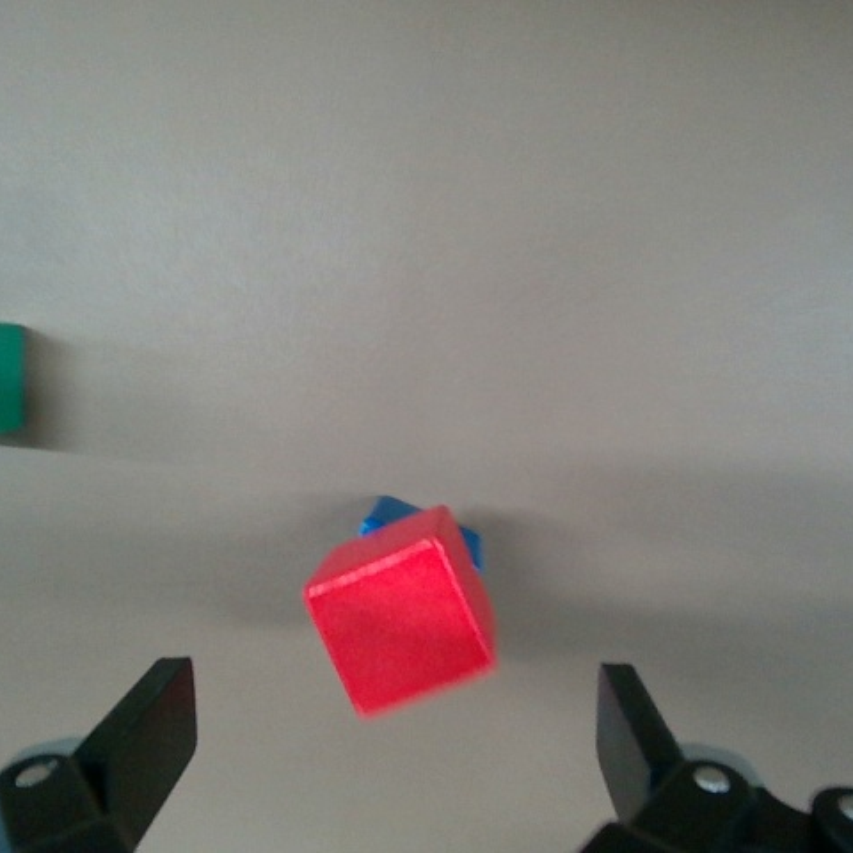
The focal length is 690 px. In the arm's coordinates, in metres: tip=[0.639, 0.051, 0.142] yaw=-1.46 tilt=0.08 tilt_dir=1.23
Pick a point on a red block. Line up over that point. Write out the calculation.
Red block: pixel (402, 628)
Going straight down, the gripper lands at: (423, 609)
Gap right in the image ≈ -0.007 m
Gap up in the image ≈ -0.006 m
Image right, in the arm's axes = (cos(yaw), sin(yaw)) = (cos(-1.46), sin(-1.46)) = (0.111, -0.994)
Image up, in the arm's axes = (-sin(yaw), cos(yaw)) = (0.994, 0.111)
Move = gap right × image right + gap up × image up = -0.007 × (0.111, -0.994) + (-0.006) × (0.994, 0.111) = (-0.007, 0.006) m
New position = tip + move = (0.639, 0.051) + (-0.007, 0.006) = (0.632, 0.057) m
Length of the move = √((-0.007)² + 0.006²) = 0.009 m
Lined up before the move (within 0.02 m)? 0.009 < 0.02, so yes
